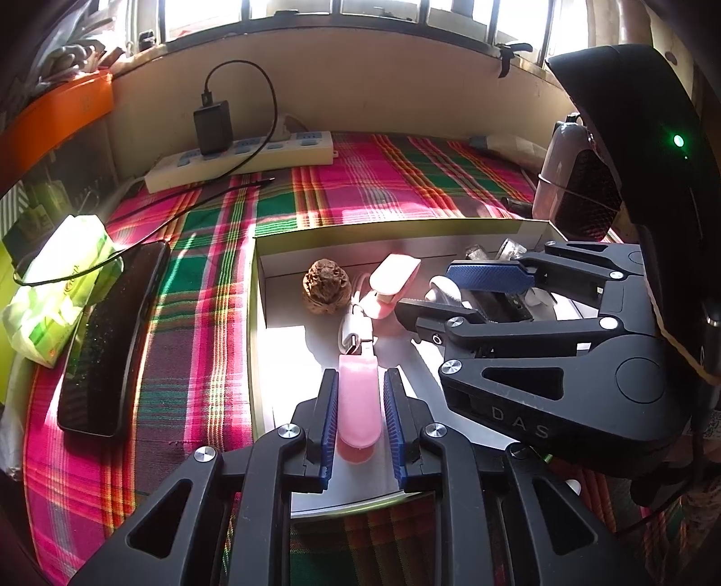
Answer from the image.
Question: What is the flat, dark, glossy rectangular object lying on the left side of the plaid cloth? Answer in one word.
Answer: Smartphone

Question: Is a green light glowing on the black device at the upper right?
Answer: Yes, a small green light is glowing on it.

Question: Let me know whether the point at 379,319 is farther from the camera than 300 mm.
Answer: nope

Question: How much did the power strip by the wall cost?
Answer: The photo can't tell.

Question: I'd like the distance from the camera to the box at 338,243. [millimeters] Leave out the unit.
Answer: 172

